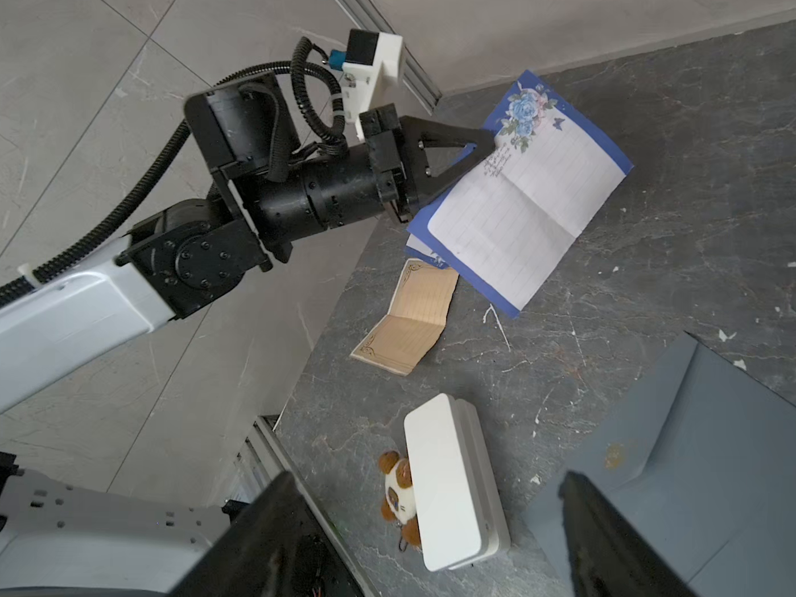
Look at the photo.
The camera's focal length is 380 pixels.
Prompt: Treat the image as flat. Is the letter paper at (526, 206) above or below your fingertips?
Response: above

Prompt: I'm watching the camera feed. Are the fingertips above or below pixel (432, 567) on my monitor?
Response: above

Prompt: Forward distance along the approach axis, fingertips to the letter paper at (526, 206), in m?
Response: 0.244 meters

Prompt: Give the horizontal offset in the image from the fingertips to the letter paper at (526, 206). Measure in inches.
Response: 2.8 inches to the right

